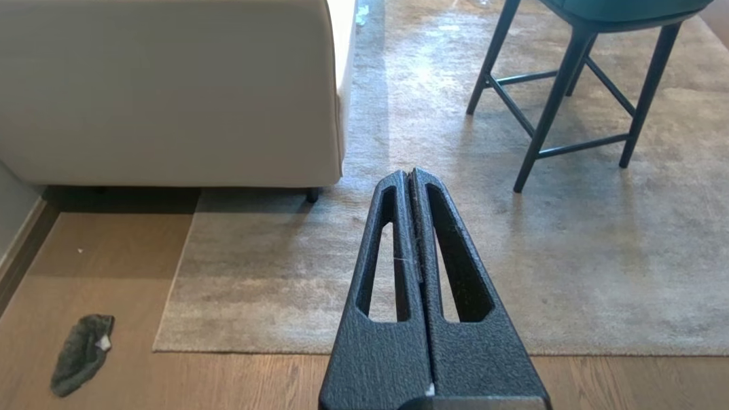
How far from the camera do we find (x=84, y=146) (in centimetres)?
103.7

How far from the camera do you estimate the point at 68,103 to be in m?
0.935

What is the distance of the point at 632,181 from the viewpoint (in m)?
1.321

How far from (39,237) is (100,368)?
44.9 cm

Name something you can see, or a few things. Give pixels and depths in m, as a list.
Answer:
- bare floor (243, 389): 0.979 m
- small dark grey cloth (83, 353): 1.024 m

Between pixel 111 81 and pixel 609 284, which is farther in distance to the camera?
pixel 609 284

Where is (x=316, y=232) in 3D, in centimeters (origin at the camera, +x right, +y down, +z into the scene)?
(-13.4, 7.8, 122.2)

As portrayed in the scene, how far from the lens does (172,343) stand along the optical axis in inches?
40.94

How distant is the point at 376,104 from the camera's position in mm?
1544

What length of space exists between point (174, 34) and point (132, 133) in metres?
0.308

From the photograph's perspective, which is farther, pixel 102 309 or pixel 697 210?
pixel 697 210

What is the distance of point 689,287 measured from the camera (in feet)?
3.661

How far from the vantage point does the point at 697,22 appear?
187.3cm

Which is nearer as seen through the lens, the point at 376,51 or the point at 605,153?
the point at 605,153

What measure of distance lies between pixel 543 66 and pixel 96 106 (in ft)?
4.960

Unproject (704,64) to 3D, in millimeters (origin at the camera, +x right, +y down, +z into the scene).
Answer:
(1350, -558, 1689)

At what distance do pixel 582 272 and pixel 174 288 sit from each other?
1062 millimetres

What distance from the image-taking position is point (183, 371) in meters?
1.007
